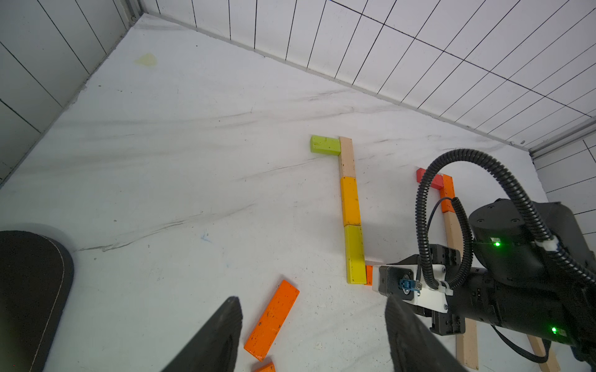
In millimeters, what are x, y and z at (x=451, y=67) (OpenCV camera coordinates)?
(337, -265, 496)

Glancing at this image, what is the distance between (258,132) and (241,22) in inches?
10.10

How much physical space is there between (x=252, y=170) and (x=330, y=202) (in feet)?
0.498

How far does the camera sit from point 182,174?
33.1cm

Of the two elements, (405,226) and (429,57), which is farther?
(429,57)

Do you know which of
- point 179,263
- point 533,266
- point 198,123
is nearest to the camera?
point 533,266

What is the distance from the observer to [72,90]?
37.2cm

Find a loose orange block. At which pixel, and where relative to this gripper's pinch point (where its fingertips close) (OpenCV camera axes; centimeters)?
[272,318], offset (-4.8, 11.5, 18.5)

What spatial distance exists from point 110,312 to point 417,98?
723 millimetres

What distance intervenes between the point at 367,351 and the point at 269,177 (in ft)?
0.968

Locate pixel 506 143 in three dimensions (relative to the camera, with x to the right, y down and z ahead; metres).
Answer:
(0.624, -0.128, 0.662)

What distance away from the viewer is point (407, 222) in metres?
0.421

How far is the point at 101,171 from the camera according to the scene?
30.0cm

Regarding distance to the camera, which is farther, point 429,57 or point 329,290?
point 429,57

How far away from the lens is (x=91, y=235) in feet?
0.885

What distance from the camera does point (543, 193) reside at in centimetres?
60.2

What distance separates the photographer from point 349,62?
51.1 cm

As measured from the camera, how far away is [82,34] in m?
0.366
